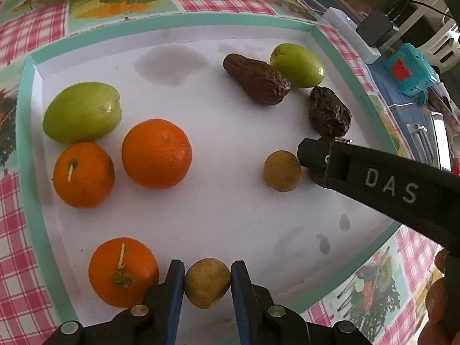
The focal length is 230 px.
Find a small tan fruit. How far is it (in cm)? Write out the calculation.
Location: (208, 278)
Opposite edges: (190, 301), (223, 263)
Apparent size = √((223 - 190)² + (301 - 263)²) = 50 px
Actual size ≈ 2.6 cm
Depth = focal length · actual size / apparent size = 230 · 2.6 / 50 = 12.0 cm
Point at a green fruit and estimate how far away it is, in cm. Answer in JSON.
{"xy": [296, 62], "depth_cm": 15.6}
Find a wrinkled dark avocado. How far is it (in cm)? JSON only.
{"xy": [329, 115], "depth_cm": 15.5}
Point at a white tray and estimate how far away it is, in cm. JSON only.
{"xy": [296, 238], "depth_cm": 15.4}
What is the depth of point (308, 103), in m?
0.186
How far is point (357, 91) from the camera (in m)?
0.186
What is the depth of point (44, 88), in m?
0.136
